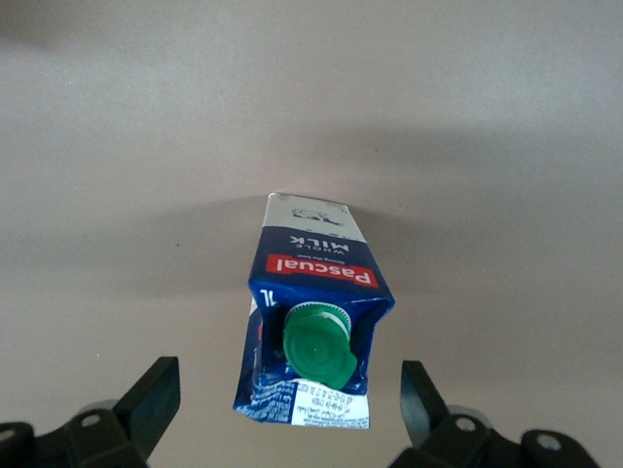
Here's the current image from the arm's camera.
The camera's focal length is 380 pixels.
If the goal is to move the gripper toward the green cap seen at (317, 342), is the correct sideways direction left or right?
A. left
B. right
B
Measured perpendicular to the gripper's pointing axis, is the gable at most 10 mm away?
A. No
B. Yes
A
